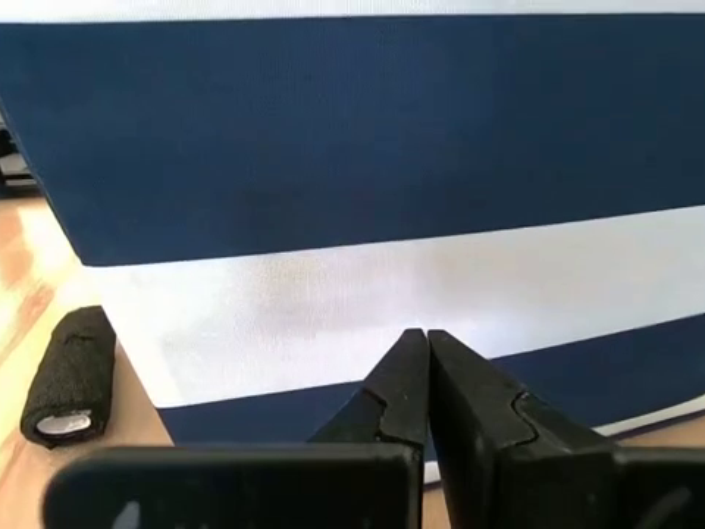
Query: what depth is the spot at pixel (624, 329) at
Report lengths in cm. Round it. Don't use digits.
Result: Twenty centimetres.
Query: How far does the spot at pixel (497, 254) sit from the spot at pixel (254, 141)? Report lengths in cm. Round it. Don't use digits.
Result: Nine centimetres.
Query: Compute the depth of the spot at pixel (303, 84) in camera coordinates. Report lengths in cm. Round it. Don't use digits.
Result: Eleven centimetres.
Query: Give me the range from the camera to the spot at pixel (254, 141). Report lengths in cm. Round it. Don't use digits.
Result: Twelve centimetres.
